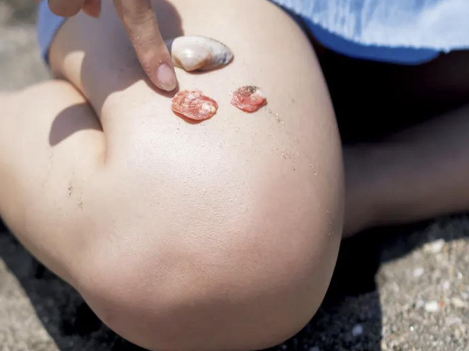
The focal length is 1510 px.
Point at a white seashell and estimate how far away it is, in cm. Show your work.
Pixel: (198, 53)
Edges: (168, 47), (232, 57)
Size in pixels = √((232 - 168)² + (57 - 47)²) = 65 px
Actual size ≈ 3.3 cm
Depth = focal length · actual size / size in pixels = 1510 · 3.3 / 65 = 76.7 cm
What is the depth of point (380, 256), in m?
0.81
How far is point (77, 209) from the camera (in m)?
0.74
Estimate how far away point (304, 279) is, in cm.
72.3
